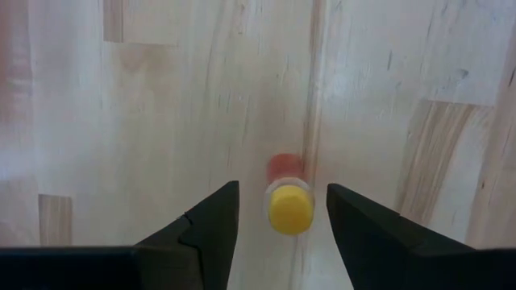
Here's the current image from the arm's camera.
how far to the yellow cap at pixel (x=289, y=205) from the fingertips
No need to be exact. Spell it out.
Two centimetres.

